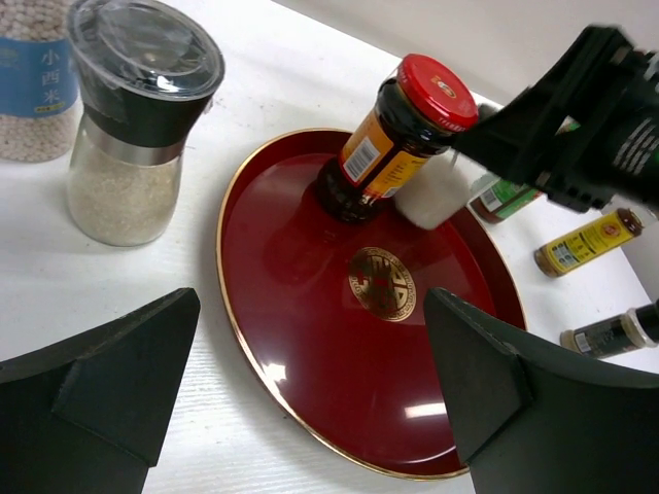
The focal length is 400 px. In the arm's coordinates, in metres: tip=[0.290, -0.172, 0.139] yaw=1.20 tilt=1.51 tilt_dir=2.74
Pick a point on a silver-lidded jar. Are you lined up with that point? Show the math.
Silver-lidded jar: pixel (149, 66)
Where the gripper would land if lowered straight down: (210, 386)
Offset right in the picture ≈ -0.078 m
Offset up in the picture ≈ 0.080 m
Picture right, in the arm's axes = (cos(yaw), sin(yaw)) = (cos(1.20), sin(1.20)) = (0.362, 0.932)
Picture up, in the arm's axes = (-sin(yaw), cos(yaw)) = (-0.932, 0.362)
Move = offset right * picture right + offset up * picture up = -0.078 * (0.362, 0.932) + 0.080 * (-0.932, 0.362) = (-0.103, -0.044) m
New position = tip + move = (0.290, -0.172) + (-0.103, -0.044) = (0.187, -0.216) m
Length of the move = sqrt((-0.103)^2 + (-0.044)^2) = 0.112 m
Lined up (within 0.02 m)? 0.112 >= 0.02, so no
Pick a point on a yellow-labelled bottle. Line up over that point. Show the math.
Yellow-labelled bottle: pixel (604, 234)
Where the gripper would land if lowered straight down: (210, 386)
Offset right in the picture ≈ 0.381 m
Offset up in the picture ≈ 0.196 m
Picture right, in the arm's axes = (cos(yaw), sin(yaw)) = (cos(1.20), sin(1.20)) = (0.362, 0.932)
Picture up, in the arm's axes = (-sin(yaw), cos(yaw)) = (-0.932, 0.362)
Move = offset right * picture right + offset up * picture up = 0.381 * (0.362, 0.932) + 0.196 * (-0.932, 0.362) = (-0.045, 0.426) m
New position = tip + move = (0.290, -0.172) + (-0.045, 0.426) = (0.245, 0.254) m
Length of the move = sqrt((-0.045)^2 + 0.426^2) = 0.428 m
Lined up before the move (within 0.02 m)? 0.428 >= 0.02, so no
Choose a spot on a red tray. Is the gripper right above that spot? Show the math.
Red tray: pixel (323, 293)
Where the gripper would land if lowered straight down: (210, 386)
Offset right in the picture ≈ 0.074 m
Offset up in the picture ≈ 0.080 m
Picture right, in the arm's axes = (cos(yaw), sin(yaw)) = (cos(1.20), sin(1.20)) = (0.362, 0.932)
Picture up, in the arm's axes = (-sin(yaw), cos(yaw)) = (-0.932, 0.362)
Move = offset right * picture right + offset up * picture up = 0.074 * (0.362, 0.932) + 0.080 * (-0.932, 0.362) = (-0.048, 0.098) m
New position = tip + move = (0.290, -0.172) + (-0.048, 0.098) = (0.242, -0.074) m
Length of the move = sqrt((-0.048)^2 + 0.098^2) = 0.109 m
Lined up (within 0.02 m)? 0.109 >= 0.02, so no
